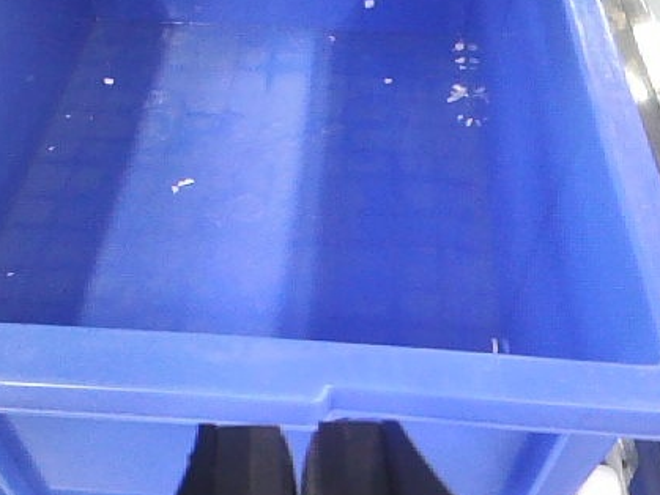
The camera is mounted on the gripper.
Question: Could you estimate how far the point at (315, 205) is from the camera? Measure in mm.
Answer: 520 millimeters

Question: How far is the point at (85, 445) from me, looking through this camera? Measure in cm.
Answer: 28.9 centimeters

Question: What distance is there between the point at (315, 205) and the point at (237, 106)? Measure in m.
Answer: 0.122 meters

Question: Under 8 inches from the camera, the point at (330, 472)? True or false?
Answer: True

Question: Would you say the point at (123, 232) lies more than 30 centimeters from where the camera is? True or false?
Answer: True

